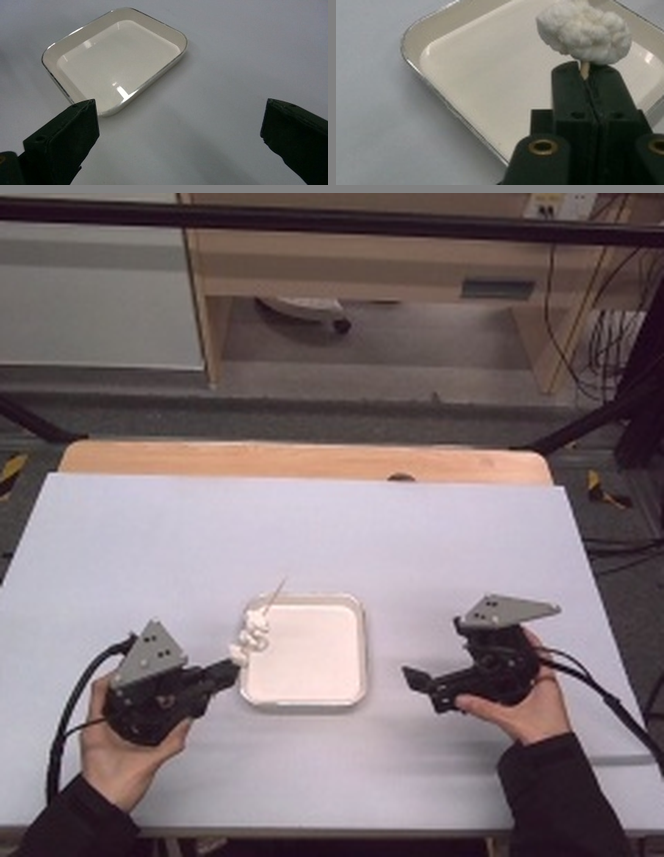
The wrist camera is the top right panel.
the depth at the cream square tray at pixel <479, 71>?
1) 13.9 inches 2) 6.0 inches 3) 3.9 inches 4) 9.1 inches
4) 9.1 inches
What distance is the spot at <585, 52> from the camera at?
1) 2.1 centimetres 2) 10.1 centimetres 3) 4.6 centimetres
2) 10.1 centimetres
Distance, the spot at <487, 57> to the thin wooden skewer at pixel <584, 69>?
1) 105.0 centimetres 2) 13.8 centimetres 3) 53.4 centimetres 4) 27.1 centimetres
2) 13.8 centimetres
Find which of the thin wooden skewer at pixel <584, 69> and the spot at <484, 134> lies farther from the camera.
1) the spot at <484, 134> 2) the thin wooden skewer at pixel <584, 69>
1) the spot at <484, 134>
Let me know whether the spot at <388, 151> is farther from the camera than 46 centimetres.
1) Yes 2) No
2) No
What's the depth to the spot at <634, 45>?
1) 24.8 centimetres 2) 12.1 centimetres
1) 24.8 centimetres
